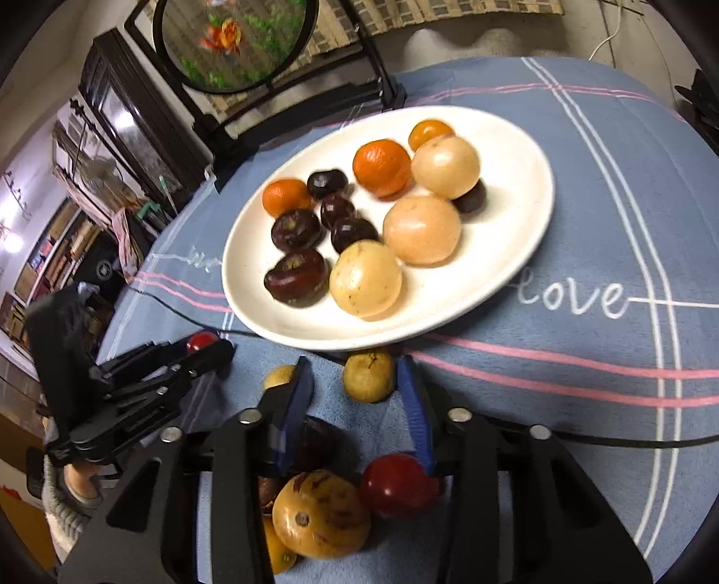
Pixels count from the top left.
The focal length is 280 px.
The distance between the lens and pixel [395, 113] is 24 centimeters.
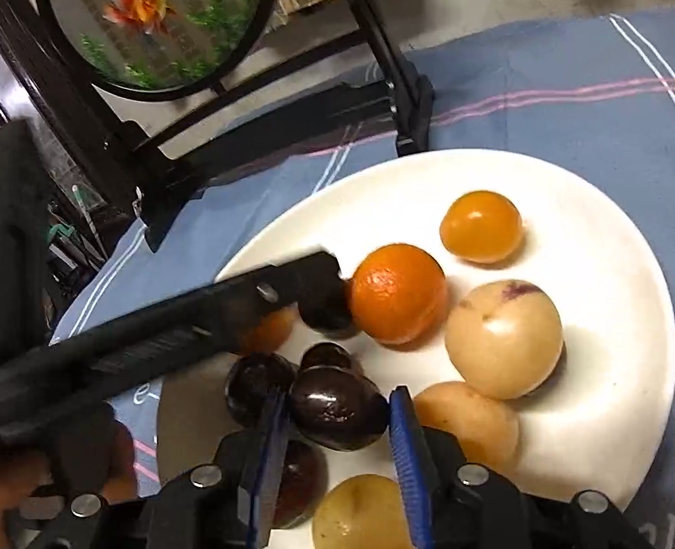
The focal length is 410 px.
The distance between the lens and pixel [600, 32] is 28 centimeters.
